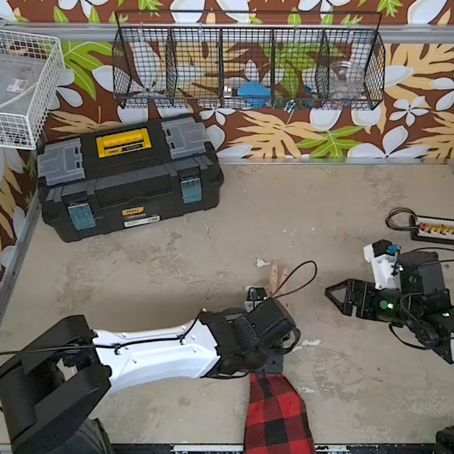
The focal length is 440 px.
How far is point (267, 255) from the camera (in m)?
1.043
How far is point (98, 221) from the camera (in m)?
1.007
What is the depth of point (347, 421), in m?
0.814
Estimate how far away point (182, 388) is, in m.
0.850
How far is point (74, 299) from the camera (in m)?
0.968
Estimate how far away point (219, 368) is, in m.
0.610
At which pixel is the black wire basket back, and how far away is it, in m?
(202, 58), 0.999 m
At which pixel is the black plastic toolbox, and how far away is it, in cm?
(129, 176), 97.0 cm
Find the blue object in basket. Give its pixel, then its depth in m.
(256, 95), 0.954 m
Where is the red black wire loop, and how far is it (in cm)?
(413, 225), 108.2 cm
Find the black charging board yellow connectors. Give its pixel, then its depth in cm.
(430, 229), 106.6 cm
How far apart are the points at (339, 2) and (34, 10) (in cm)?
64.5
